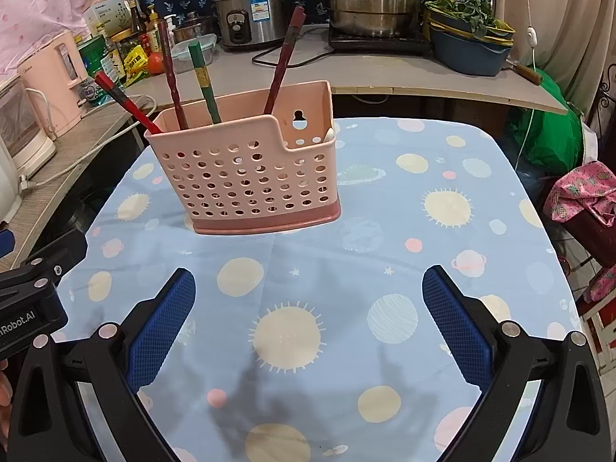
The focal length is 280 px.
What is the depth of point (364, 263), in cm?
27.8
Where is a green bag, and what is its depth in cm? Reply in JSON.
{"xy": [547, 137], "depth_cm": 59.7}
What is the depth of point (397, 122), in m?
0.468
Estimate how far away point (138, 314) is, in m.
0.075
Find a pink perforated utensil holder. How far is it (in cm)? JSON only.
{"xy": [250, 173], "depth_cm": 26.8}
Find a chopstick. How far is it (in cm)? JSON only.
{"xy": [102, 77], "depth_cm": 17.2}
